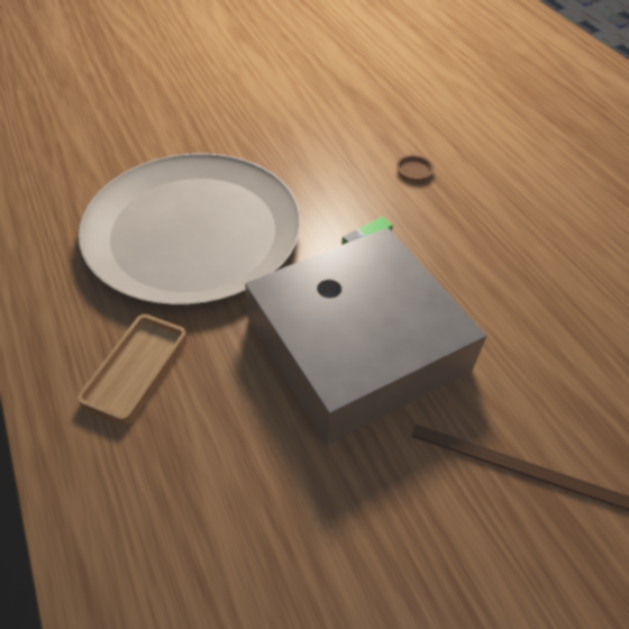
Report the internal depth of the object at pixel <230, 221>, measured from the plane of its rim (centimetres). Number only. 1.8
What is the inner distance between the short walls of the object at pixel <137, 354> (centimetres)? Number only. 11.4
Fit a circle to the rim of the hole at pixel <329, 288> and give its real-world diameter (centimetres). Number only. 2.7
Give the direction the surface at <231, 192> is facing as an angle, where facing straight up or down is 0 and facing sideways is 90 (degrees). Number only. 0
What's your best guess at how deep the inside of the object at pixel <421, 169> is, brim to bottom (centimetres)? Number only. 0.8
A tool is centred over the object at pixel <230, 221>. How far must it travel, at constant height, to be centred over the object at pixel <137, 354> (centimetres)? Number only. 21.1
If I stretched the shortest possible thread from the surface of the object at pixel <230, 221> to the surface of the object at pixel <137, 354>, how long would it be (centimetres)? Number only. 1.6
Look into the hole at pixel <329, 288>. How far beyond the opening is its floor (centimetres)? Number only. 2.3
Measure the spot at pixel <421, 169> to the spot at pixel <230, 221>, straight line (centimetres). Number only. 28.8
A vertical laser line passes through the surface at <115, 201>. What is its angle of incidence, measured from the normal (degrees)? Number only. 26
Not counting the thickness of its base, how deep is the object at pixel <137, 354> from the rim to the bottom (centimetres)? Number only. 1.1
